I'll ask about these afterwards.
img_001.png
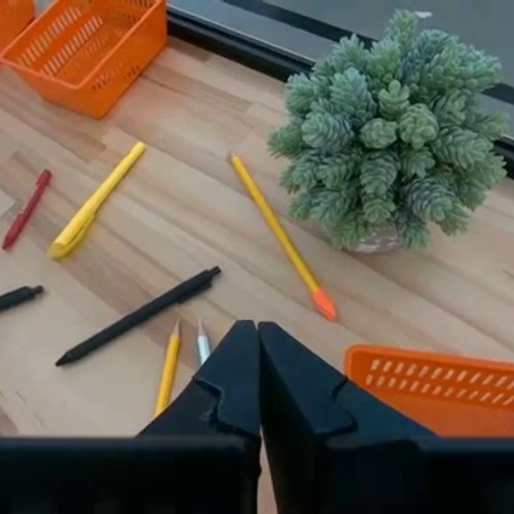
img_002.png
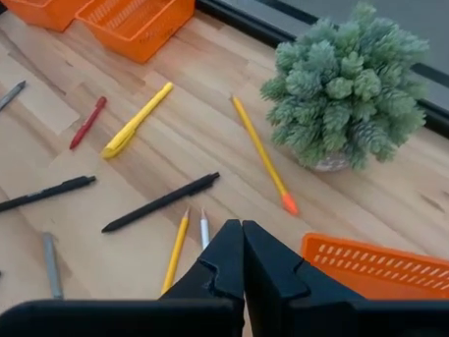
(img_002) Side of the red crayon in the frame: left.
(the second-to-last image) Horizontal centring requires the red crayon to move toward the right.
